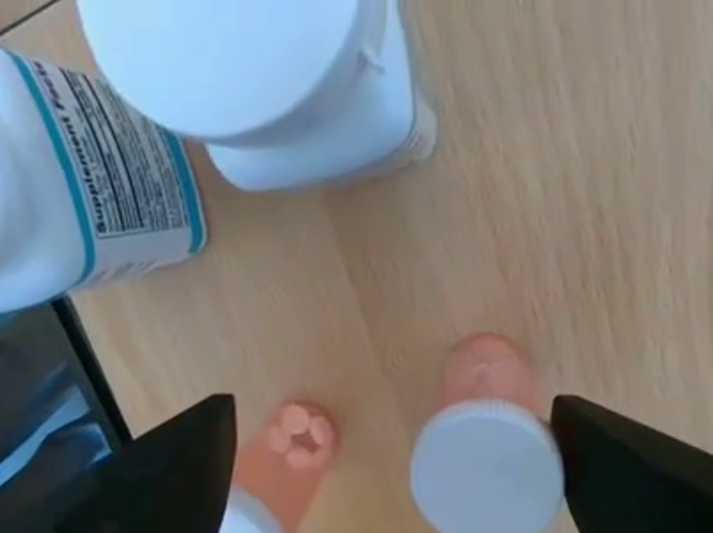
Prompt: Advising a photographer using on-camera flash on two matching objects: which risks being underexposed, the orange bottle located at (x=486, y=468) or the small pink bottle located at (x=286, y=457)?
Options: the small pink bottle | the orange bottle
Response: the small pink bottle

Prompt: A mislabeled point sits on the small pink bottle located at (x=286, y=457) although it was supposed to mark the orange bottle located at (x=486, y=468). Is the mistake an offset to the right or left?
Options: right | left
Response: left

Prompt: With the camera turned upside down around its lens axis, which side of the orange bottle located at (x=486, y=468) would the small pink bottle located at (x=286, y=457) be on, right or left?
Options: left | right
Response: right

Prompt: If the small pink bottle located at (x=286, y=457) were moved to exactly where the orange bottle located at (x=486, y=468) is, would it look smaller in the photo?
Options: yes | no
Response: no

